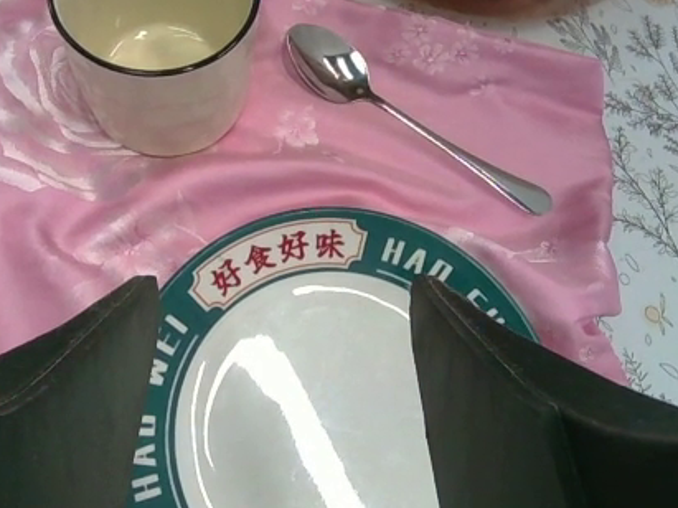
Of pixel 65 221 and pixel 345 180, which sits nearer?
pixel 65 221

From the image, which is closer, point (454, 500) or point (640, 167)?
point (454, 500)

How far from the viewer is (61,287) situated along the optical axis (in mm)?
287

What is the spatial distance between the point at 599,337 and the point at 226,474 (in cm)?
18.4

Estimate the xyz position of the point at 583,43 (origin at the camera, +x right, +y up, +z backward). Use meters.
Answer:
(0.151, 0.131, -0.405)

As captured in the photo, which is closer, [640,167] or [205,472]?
[205,472]

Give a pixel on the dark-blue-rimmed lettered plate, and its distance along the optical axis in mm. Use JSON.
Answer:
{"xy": [306, 467], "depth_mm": 291}

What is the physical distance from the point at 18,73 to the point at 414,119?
211mm

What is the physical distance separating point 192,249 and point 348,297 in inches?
3.12

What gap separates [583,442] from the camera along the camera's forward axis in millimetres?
65

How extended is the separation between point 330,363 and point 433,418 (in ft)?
0.591

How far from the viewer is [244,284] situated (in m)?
0.304

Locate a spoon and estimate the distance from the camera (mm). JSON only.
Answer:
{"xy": [404, 121], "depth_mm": 358}

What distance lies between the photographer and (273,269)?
309 mm

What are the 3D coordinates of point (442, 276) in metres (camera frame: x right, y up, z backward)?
(0.050, -0.010, -0.321)

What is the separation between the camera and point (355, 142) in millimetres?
348

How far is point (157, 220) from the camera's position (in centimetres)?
30.7

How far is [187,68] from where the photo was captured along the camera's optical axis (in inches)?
9.82

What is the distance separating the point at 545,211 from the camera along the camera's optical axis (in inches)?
14.05
